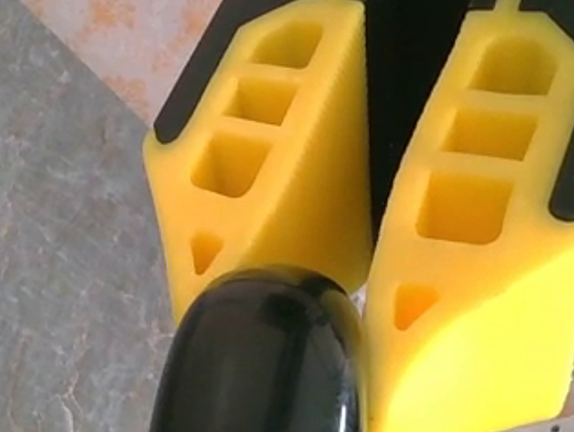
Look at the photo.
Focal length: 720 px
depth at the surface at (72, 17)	69.6 centimetres
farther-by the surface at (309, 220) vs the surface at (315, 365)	5.0 centimetres
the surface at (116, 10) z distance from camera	68.4 centimetres
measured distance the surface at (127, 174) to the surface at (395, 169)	47.3 centimetres
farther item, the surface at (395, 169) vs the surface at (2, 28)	The surface at (2, 28)
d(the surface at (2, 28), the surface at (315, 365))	60.3 centimetres
